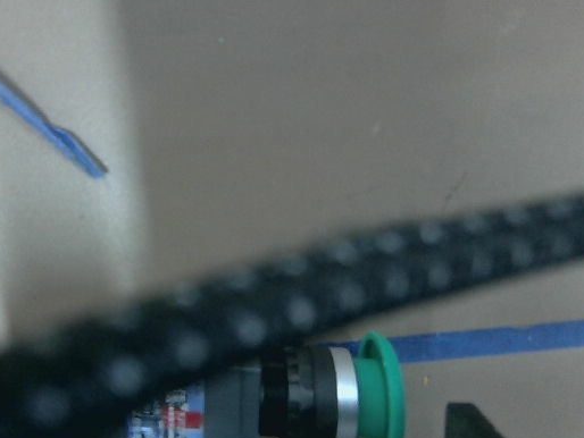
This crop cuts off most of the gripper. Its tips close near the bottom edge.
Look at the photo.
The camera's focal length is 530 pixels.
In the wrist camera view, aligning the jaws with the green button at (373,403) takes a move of 2.3cm right and 1.3cm up.
